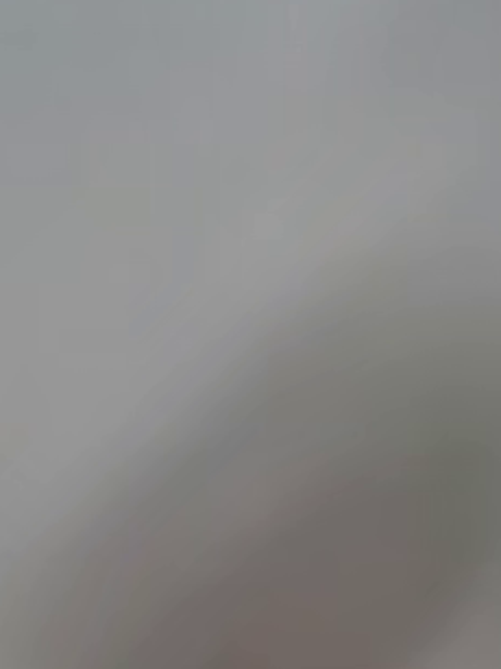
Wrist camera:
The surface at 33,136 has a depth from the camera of 12.6 centimeters.
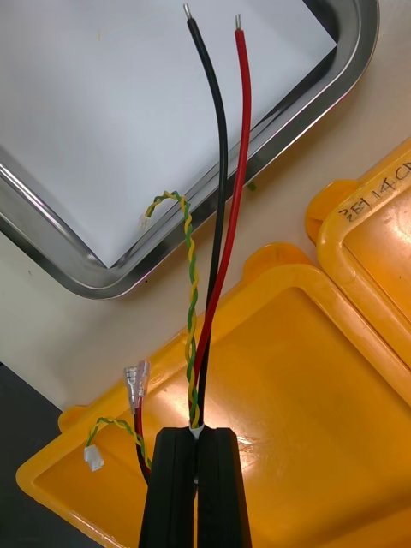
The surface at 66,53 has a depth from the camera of 21.6 centimeters.
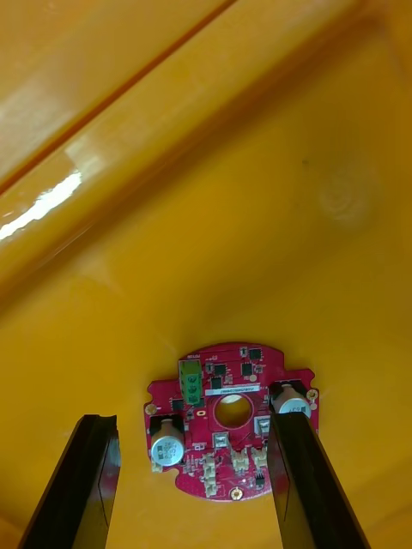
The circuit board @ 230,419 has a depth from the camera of 17.6 centimeters.
